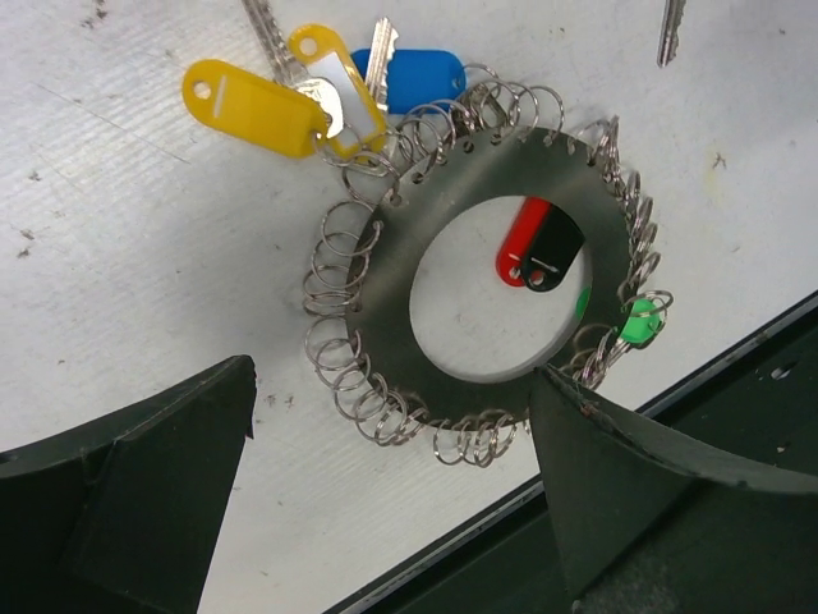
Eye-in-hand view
If the blue plastic tag located at (422, 76) drifted to the left in the image and the yellow-tagged key located at (243, 105) didn't move, would the two get closer horizontally?
Yes.
I want to add a text label beside the yellow-tagged key located at (243, 105) on its side facing the gripper. Should it go to the left or right of the yellow-tagged key located at (243, 105)?
Right.
